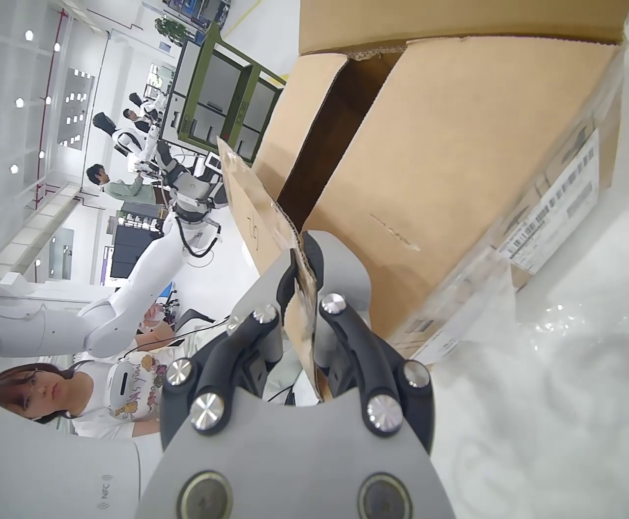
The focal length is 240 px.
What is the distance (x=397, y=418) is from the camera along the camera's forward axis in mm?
53

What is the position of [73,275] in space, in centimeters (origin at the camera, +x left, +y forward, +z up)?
(538.9, 512.4, -62.0)

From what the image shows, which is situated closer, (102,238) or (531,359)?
(531,359)

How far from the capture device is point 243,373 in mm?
71

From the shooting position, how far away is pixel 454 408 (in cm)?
23.8

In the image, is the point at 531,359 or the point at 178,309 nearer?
the point at 531,359

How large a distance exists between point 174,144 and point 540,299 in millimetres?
2025

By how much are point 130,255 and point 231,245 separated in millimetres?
3893

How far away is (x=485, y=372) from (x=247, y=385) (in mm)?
263

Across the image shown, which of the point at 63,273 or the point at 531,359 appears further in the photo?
the point at 63,273

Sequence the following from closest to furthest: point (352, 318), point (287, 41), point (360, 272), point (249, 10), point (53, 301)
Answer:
point (352, 318) → point (360, 272) → point (287, 41) → point (249, 10) → point (53, 301)

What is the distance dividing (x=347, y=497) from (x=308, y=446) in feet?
0.04

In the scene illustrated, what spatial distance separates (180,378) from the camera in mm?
64

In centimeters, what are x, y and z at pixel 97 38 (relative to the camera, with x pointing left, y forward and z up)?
(447.4, 442.7, 452.5)

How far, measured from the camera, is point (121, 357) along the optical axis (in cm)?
84.7

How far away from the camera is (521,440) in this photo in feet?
0.61

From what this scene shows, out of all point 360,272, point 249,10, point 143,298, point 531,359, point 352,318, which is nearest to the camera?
point 352,318

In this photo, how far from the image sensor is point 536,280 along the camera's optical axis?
0.20 metres

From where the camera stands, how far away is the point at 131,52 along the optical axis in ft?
15.30

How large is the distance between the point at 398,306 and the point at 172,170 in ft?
1.40

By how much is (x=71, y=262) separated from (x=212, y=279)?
4915 mm

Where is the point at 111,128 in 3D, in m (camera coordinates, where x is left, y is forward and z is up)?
(2.107, 2.401, 1.306)

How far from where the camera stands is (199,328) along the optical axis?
3.460 feet
